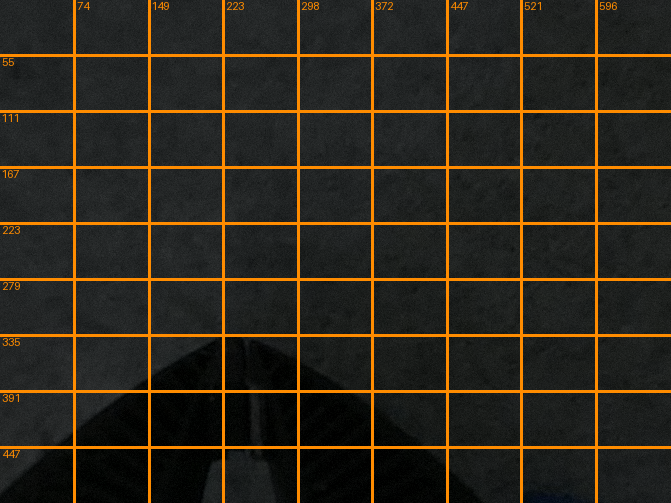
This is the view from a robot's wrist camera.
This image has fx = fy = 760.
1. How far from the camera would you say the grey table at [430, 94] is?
12.8 cm
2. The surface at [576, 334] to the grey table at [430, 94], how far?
5.3 cm
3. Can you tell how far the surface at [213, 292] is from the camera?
13.0 cm
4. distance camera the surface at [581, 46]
13.1 cm
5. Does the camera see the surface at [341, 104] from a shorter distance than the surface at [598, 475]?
yes
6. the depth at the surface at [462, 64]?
12.8 cm
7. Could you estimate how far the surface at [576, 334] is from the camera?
14.5 cm
